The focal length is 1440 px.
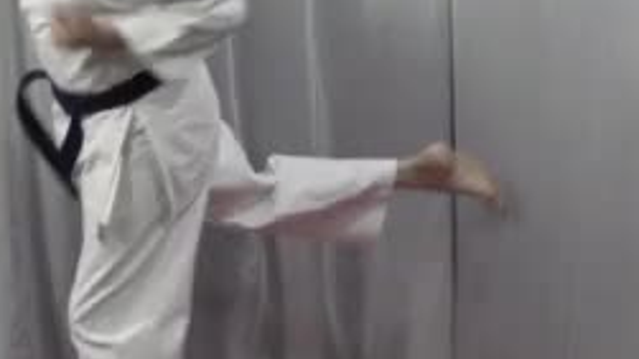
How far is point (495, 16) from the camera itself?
3210mm

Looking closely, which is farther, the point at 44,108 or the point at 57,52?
the point at 44,108

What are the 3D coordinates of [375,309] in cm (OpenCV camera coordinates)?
(13, 31, 343)

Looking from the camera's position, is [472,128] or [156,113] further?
[472,128]

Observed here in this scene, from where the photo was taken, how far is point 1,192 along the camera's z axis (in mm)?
3053

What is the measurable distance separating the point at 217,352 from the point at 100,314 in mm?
652

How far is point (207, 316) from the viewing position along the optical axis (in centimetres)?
331

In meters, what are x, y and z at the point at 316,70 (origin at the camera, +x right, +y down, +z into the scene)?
(-0.01, -0.25, 3.30)

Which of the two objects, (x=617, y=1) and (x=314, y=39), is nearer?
(x=617, y=1)

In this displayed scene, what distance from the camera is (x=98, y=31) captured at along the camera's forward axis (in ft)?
8.24

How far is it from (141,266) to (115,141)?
24 cm

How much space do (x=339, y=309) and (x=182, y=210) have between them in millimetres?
776

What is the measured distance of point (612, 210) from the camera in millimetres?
2816

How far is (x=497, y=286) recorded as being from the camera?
3281 mm

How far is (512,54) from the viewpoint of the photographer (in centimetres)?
315

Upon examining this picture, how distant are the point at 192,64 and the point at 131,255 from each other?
1.23 feet

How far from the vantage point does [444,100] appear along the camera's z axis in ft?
11.2

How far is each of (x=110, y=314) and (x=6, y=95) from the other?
605 millimetres

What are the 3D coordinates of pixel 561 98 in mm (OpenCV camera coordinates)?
(503, -169, 2991)

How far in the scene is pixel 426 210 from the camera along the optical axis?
344 cm

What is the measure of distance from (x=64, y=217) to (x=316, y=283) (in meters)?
0.62
